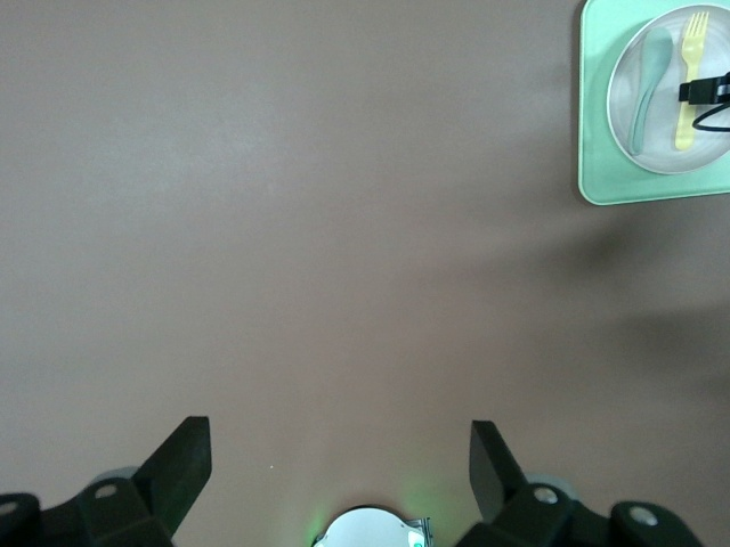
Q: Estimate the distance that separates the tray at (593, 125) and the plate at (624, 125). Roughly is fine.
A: 0.04 m
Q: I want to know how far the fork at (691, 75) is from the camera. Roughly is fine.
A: 0.55 m
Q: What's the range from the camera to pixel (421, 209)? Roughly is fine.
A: 0.60 m
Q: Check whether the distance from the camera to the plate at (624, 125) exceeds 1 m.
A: No
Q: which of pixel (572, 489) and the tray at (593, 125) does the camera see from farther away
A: Pixel (572, 489)
